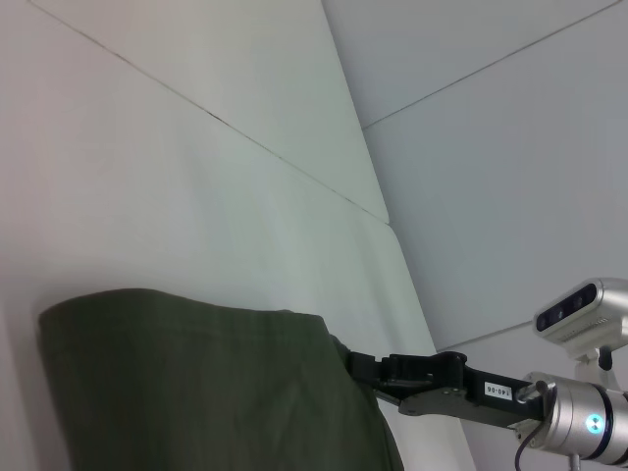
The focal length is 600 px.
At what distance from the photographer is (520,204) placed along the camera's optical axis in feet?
2.786

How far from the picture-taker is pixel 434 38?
94.4 centimetres

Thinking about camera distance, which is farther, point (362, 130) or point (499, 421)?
point (362, 130)

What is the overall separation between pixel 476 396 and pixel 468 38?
2.095 feet

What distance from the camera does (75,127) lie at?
336mm

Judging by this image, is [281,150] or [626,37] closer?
[281,150]

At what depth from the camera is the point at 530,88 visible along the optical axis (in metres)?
0.866

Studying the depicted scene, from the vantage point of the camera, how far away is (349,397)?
0.459 meters

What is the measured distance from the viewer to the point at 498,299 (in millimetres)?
844

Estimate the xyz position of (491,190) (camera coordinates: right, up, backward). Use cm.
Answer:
(26.6, 7.0, -87.1)

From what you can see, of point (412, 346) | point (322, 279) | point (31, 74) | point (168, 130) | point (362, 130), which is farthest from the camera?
point (362, 130)

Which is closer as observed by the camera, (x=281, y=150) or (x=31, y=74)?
(x=31, y=74)

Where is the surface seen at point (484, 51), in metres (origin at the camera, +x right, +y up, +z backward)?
(0.265, 0.282, -0.905)

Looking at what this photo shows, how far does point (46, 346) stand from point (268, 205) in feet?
0.932

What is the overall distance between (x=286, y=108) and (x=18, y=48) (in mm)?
375

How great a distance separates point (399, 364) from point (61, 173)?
29.8 centimetres

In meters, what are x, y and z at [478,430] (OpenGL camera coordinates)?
(0.236, -0.264, -0.832)

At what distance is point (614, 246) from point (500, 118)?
239 mm

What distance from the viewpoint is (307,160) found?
0.669 m

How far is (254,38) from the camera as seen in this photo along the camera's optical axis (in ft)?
2.175

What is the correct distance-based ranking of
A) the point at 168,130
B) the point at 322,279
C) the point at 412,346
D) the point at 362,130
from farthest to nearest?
the point at 362,130, the point at 412,346, the point at 322,279, the point at 168,130

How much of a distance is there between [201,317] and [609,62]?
74.1 centimetres

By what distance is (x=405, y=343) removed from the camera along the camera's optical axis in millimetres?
736
